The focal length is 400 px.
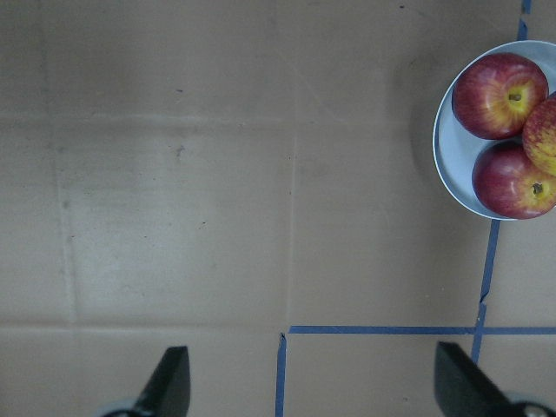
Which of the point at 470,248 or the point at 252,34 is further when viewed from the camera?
the point at 470,248

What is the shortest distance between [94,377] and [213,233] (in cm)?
23.0

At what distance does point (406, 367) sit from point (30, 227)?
0.46 metres

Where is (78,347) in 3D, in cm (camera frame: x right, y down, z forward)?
(-23.9, 16.5, 46.7)

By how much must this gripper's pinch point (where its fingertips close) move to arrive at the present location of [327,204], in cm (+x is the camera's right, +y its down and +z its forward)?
(3.7, -6.1, 28.3)

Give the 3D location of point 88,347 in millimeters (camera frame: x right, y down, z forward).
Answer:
(-228, 166, 468)

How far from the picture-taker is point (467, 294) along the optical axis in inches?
18.61

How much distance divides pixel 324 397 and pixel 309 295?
0.14 meters

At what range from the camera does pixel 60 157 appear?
0.42 meters

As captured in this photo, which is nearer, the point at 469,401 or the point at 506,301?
the point at 469,401

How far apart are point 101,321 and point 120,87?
0.26 metres

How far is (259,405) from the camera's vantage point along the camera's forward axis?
493mm

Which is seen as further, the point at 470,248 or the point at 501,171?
the point at 470,248

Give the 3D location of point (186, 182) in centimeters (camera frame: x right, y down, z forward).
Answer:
(-10.4, -2.5, 43.1)

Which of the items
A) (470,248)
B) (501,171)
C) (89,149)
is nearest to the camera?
(501,171)

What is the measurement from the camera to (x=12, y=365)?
469 millimetres

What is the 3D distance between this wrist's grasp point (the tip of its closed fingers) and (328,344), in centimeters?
33.9

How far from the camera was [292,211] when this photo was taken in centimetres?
44.3

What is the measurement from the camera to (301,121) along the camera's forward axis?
422 millimetres

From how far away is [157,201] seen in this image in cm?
43.4

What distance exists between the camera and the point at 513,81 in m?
0.35

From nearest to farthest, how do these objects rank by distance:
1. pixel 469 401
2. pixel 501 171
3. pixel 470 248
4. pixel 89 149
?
pixel 469 401 < pixel 501 171 < pixel 89 149 < pixel 470 248

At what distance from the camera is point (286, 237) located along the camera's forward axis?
0.45 meters

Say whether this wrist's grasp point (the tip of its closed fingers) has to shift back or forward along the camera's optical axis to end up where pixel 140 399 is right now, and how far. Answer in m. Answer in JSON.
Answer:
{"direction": "back", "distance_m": 0.047}

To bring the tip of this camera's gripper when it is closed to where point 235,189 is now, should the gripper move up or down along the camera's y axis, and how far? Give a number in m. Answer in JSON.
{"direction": "up", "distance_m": 0.077}

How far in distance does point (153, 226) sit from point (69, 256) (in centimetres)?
10.0

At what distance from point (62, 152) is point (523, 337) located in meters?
0.57
